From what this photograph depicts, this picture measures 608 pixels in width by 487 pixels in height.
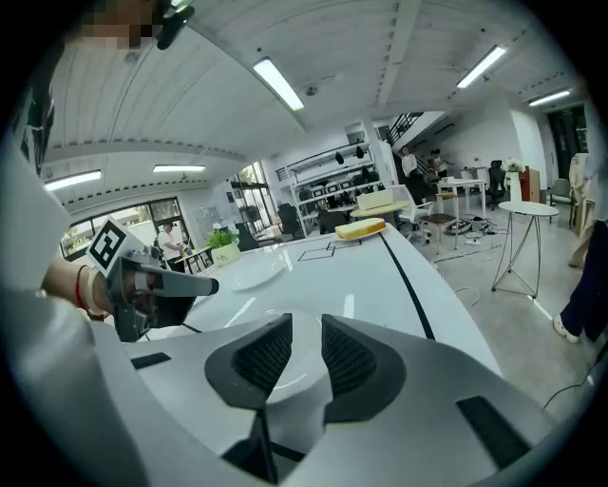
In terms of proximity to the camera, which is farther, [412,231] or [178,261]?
[178,261]

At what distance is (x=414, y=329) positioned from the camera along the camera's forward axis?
0.11m

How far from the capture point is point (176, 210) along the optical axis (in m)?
3.40

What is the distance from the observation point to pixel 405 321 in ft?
0.39

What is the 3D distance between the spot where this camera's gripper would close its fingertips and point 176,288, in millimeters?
159

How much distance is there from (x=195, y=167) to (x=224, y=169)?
4.833ft

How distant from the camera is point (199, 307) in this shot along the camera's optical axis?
26.4 centimetres

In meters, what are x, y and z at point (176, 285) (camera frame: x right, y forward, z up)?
(-0.162, 0.137, -0.050)

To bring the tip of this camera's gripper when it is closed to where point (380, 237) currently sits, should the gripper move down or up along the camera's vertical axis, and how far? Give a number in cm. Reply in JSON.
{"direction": "up", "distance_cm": 7.4}

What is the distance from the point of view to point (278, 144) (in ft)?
11.12

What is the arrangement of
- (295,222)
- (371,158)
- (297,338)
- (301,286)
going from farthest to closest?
(295,222)
(371,158)
(301,286)
(297,338)

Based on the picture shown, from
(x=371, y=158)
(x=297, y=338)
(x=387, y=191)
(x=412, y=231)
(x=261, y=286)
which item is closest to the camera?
(x=297, y=338)

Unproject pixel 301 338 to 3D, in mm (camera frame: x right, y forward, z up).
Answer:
(-6, 140, -101)

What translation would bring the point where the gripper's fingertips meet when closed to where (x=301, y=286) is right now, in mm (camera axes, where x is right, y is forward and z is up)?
(-2, 143, -21)

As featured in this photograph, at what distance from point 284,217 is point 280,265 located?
3599 mm

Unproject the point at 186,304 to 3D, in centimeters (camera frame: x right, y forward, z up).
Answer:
(-18.1, 16.8, -9.0)

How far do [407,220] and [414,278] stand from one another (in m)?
1.99

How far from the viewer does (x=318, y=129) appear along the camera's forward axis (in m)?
3.01

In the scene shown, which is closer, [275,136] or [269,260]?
[269,260]

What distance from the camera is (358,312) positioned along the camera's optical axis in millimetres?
157

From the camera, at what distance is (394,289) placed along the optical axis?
0.17 m

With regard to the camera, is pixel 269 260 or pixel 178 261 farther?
pixel 178 261

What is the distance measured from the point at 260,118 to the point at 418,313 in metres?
3.46

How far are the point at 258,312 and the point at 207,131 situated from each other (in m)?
3.35

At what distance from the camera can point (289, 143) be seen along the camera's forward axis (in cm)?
334.3

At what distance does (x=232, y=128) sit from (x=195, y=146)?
0.87 meters

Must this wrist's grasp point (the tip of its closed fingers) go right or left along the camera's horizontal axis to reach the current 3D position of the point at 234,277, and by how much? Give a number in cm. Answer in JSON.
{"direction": "left", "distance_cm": 20.5}
